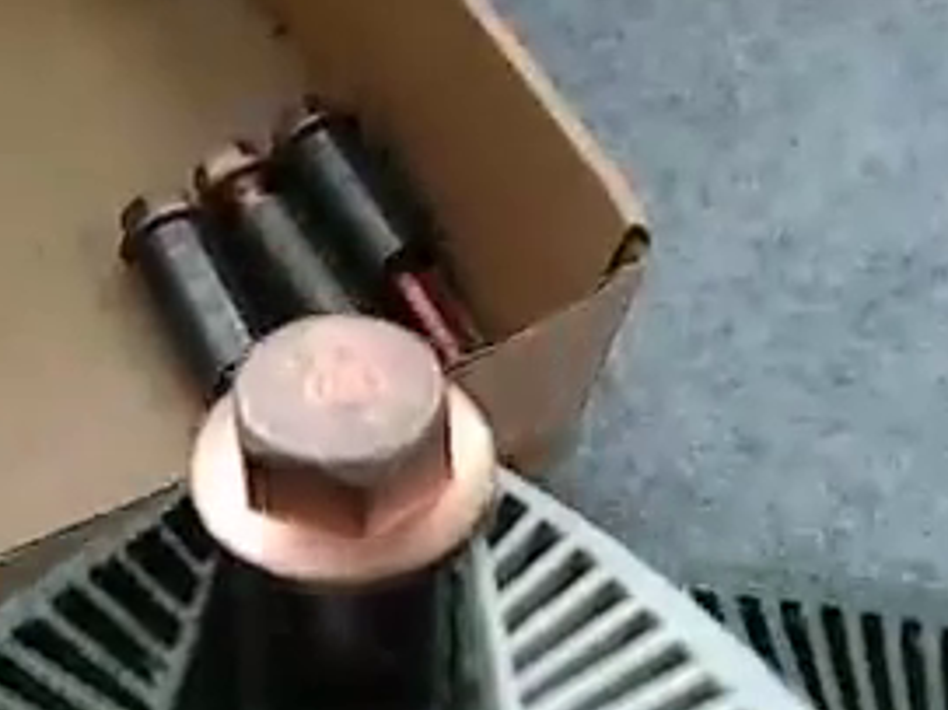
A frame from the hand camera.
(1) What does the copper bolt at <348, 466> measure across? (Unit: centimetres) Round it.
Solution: 2 centimetres
